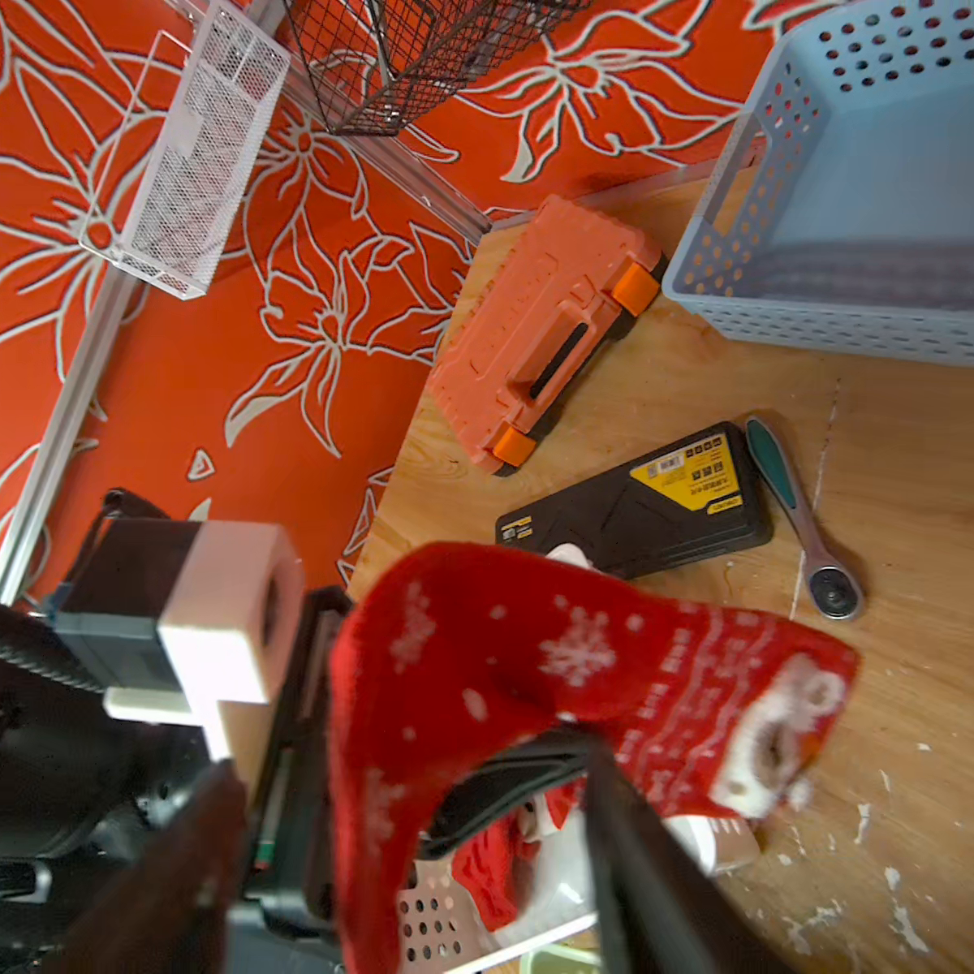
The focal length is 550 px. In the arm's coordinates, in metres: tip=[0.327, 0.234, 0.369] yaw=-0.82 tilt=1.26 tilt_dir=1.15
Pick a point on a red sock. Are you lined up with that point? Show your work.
Red sock: at (715, 708)
Spot straight below the gripper: (949, 853)
Gap right in the picture: about 0.013 m, ignoring height (the point only appears left of the landing spot because of the viewpoint)
Gap up in the picture: about 0.025 m
Picture right, in the arm's axes = (cos(yaw), sin(yaw)) = (cos(-0.82), sin(-0.82)) = (0.682, -0.731)
Picture up, in the arm's axes = (-sin(yaw), cos(yaw)) = (0.731, 0.682)
Move = gap right * picture right + gap up * picture up = 0.013 * (0.682, -0.731) + 0.025 * (0.731, 0.682) = (0.027, 0.008) m
New position = tip + move = (0.327, 0.234) + (0.027, 0.008) = (0.354, 0.242) m
Length of the move = sqrt(0.027^2 + 0.008^2) = 0.028 m
Lined up (within 0.02 m)? 0.028 >= 0.02, so no
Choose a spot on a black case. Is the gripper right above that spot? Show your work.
Black case: at (639, 532)
Spot straight below the gripper: (949, 853)
Gap right in the picture: about -0.104 m
Gap up in the picture: about 0.208 m
Picture right, in the arm's axes = (cos(yaw), sin(yaw)) = (cos(-0.82), sin(-0.82)) = (0.682, -0.731)
Picture up, in the arm's axes = (-sin(yaw), cos(yaw)) = (0.731, 0.682)
Move = gap right * picture right + gap up * picture up = -0.104 * (0.682, -0.731) + 0.208 * (0.731, 0.682) = (0.081, 0.218) m
New position = tip + move = (0.327, 0.234) + (0.081, 0.218) = (0.408, 0.452) m
Length of the move = sqrt(0.081^2 + 0.218^2) = 0.233 m
Lined up (within 0.02 m)? 0.233 >= 0.02, so no
